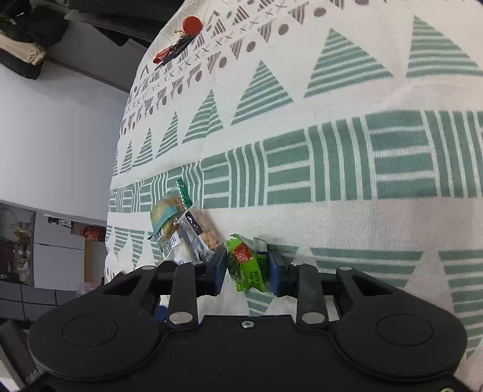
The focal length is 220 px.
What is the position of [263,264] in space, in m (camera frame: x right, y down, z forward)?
(0.010, 0.039, 0.132)

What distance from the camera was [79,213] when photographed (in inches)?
41.94

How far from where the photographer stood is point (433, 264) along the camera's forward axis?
88mm

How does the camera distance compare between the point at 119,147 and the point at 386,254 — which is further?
the point at 119,147

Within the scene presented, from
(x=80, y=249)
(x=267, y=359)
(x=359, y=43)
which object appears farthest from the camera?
(x=80, y=249)

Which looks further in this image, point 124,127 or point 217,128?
point 124,127

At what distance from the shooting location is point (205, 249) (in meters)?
0.196

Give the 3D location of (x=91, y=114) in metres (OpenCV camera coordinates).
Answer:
(-1.011, -0.548, 1.125)

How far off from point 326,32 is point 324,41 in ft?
0.044

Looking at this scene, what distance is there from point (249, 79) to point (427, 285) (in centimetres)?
23.2

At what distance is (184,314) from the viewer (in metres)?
0.057

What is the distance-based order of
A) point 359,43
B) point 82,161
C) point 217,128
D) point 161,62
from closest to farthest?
1. point 359,43
2. point 217,128
3. point 161,62
4. point 82,161

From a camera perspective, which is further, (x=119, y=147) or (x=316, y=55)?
(x=119, y=147)

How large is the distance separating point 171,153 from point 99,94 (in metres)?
1.408

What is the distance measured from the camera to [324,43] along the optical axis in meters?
0.153

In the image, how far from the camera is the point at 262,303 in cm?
15.9

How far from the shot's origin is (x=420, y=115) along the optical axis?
102 millimetres

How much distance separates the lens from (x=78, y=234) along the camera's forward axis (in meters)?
1.637

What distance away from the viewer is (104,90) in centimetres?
118.1

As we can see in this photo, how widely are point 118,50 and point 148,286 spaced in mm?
1421

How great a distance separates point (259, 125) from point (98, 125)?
1446mm

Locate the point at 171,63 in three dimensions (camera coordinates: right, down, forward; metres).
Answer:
(-0.149, -0.264, 0.364)

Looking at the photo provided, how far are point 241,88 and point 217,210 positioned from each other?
12.7 centimetres
